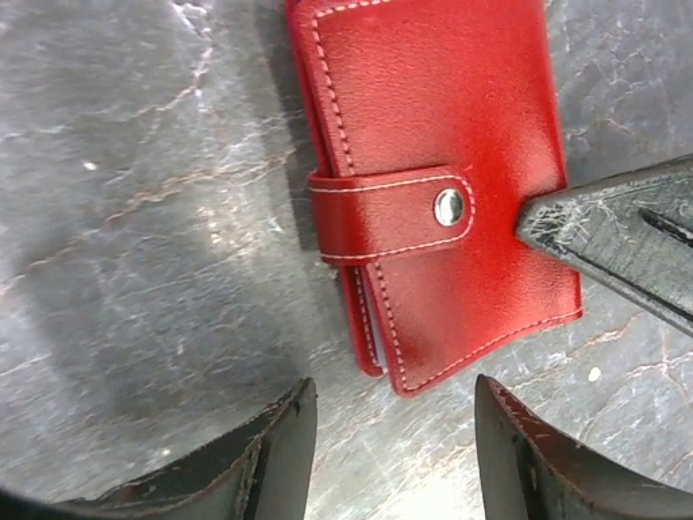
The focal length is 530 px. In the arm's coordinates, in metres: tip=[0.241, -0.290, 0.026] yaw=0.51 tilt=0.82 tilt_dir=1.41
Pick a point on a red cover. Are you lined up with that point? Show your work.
Red cover: pixel (430, 95)
Spot straight below the gripper: (379, 387)
Error right in the image ≈ 0.010 m
Error up in the image ≈ 0.079 m
Image right, in the arm's axes = (cos(yaw), sin(yaw)) = (cos(0.51), sin(0.51)) = (0.873, 0.488)
Image up, in the arm's axes = (-sin(yaw), cos(yaw)) = (-0.488, 0.873)
Move = error right × image right + error up × image up = 0.010 × (0.873, 0.488) + 0.079 × (-0.488, 0.873) = (-0.030, 0.074) m
Target = tip + move = (0.241, -0.290) + (-0.030, 0.074) = (0.211, -0.216) m
Length of the move = √((-0.030)² + 0.074²) = 0.080 m
Lined up (within 0.02 m)? 0.080 ≥ 0.02, so no
